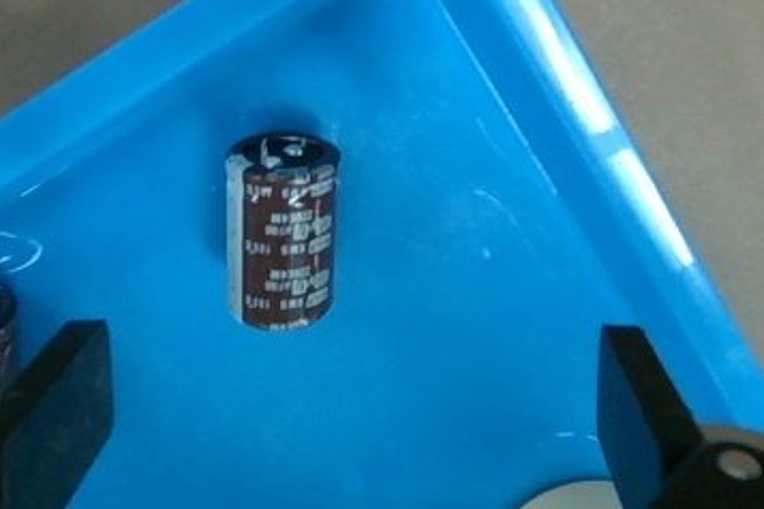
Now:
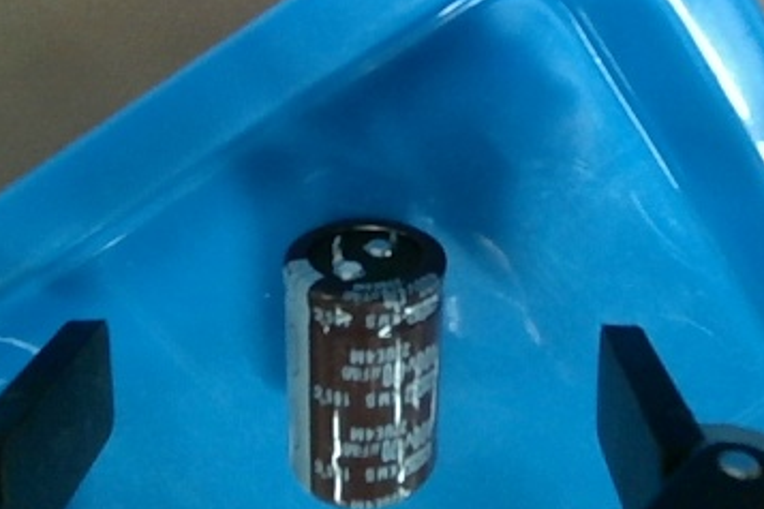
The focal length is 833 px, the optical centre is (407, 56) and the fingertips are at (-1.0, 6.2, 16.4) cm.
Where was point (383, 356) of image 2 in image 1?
[293, 218]
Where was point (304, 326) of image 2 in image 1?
[240, 198]
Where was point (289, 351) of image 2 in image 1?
[229, 217]
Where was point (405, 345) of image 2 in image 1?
[309, 211]
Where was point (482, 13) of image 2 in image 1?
out of view
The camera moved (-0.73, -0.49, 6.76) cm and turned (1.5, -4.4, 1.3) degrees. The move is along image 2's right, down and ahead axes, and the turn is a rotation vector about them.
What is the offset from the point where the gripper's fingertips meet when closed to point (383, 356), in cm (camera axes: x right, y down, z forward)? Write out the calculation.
Match in image 1: (293, 218)
Lens distortion: small
Without the rotation = (293, 218) rotated by (-1.5, 4.4, -1.3) degrees = (361, 241)
Disparity in y = 241 - 356 = -115 px
Pixels from centre = 241 - 56 = 185 px
Depth = (focal length * move down - pixels from centre * move ahead) / disparity = (833 * (-0.49) - 185 * 6.76) / (-115) = (-408.17 - 1250.6) / (-115) = -1658.77 / (-115) = 14.4 cm
Right of the camera = (x - centre x) * depth / focal length = (383 - 407) * 14.4 / 833 = -0.4 cm
Down from the camera = (y - centre y) * depth / focal length = (356 - 56) * 14.4 / 833 = 5.2 cm
Offset = (right, down, depth) - fingertips = (-0.4, 5.2, 14.4) - (-1.0, 6.2, 16.4) = (0.6, -1.0, -2.0) cm
Would closing now pinch that exact spot? maybe
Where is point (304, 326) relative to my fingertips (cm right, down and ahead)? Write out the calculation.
Match in image 1: (240, 198)
Lens distortion: small
Without the rotation = (240, 198) rotated by (-1.5, 4.4, -1.3) degrees = (308, 222)
Disparity in y = 222 - 326 = -104 px
Pixels from centre = 222 - 56 = 166 px
Depth = (focal length * move down - pixels from centre * move ahead) / disparity = (833 * (-0.49) - 166 * 6.76) / (-104) = (-408.17 - 1122.16) / (-104) = -1530.33 / (-104) = 14.7 cm
Right of the camera = (x - centre x) * depth / focal length = (304 - 407) * 14.7 / 833 = -1.8 cm
Down from the camera = (y - centre y) * depth / focal length = (326 - 56) * 14.7 / 833 = 4.8 cm
Offset = (right, down, depth) - fingertips = (-1.8, 4.8, 14.7) - (-1.0, 6.2, 16.4) = (-0.8, -1.4, -1.7) cm
Would closing now pinch that exact spot? maybe
